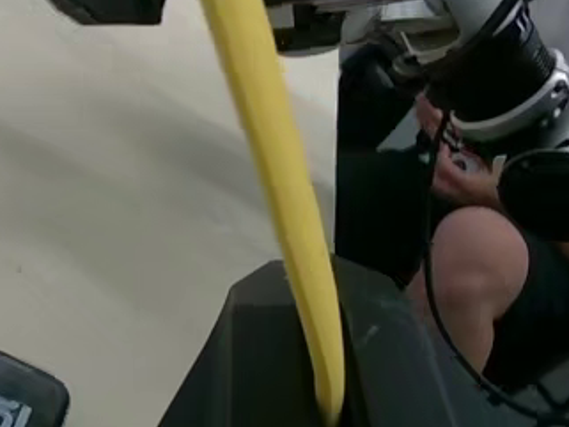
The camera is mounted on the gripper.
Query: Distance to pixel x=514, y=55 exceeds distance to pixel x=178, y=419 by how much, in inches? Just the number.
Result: 11.7
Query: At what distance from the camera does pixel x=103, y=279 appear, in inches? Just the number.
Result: 10.3
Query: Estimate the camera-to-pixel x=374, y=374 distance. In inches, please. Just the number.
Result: 2.5
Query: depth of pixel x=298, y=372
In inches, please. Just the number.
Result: 2.5
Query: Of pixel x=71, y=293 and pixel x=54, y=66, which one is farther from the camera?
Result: pixel x=54, y=66
